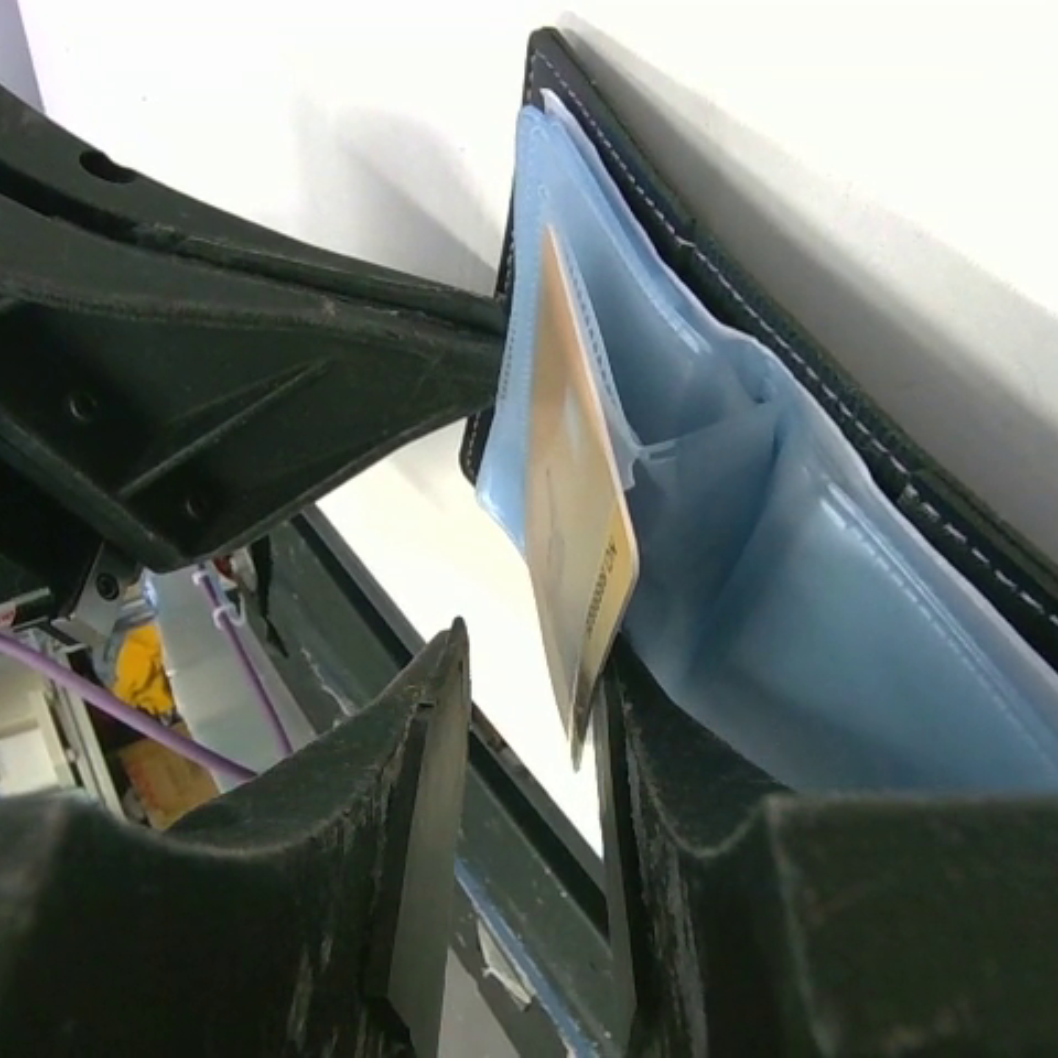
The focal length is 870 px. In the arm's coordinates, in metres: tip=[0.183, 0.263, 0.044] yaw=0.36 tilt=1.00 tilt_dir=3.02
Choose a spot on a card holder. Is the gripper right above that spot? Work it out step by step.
Card holder: at (796, 616)
Spot straight below the gripper: (666, 592)
Offset right in the image ≈ 0.048 m
Offset up in the image ≈ 0.027 m, after correcting for the viewing angle (in raw pixels, the point is below the landing spot)
Image right, in the arm's axes = (cos(yaw), sin(yaw)) = (cos(0.36), sin(0.36)) = (0.936, 0.352)
Image up, in the arm's axes = (-sin(yaw), cos(yaw)) = (-0.352, 0.936)
Move = offset right · image right + offset up · image up = 0.048 · (0.936, 0.352) + 0.027 · (-0.352, 0.936) = (0.035, 0.042) m
Target = tip + move = (0.183, 0.263) + (0.035, 0.042) = (0.218, 0.305) m
Length of the move = √(0.035² + 0.042²) = 0.055 m
Lined up (within 0.02 m)? 0.055 ≥ 0.02, so no
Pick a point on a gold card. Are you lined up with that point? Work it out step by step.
Gold card: at (583, 549)
Spot straight below the gripper: (666, 592)
Offset right in the image ≈ 0.017 m, after correcting for the viewing angle (in raw pixels, the point is left of the landing spot)
Offset up in the image ≈ 0.027 m
Image right, in the arm's axes = (cos(yaw), sin(yaw)) = (cos(0.36), sin(0.36)) = (0.936, 0.352)
Image up, in the arm's axes = (-sin(yaw), cos(yaw)) = (-0.352, 0.936)
Move = offset right · image right + offset up · image up = 0.017 · (0.936, 0.352) + 0.027 · (-0.352, 0.936) = (0.006, 0.031) m
Target = tip + move = (0.183, 0.263) + (0.006, 0.031) = (0.189, 0.294) m
Length of the move = √(0.006² + 0.031²) = 0.032 m
Lined up (within 0.02 m)? 0.032 ≥ 0.02, so no
